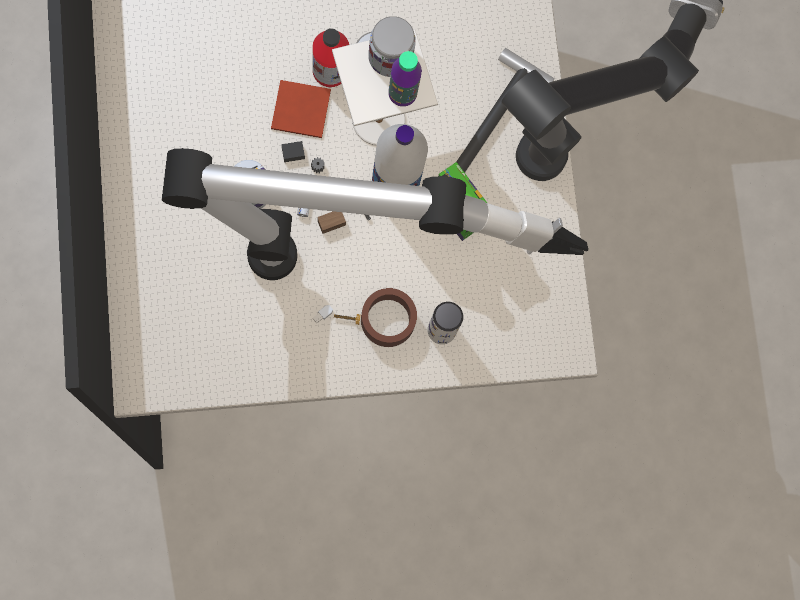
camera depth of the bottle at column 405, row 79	2.38 m
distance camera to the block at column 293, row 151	2.69 m
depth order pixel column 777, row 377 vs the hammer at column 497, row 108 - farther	pixel column 777, row 377
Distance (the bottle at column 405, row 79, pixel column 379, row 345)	0.51 m
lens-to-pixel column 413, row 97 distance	2.47 m
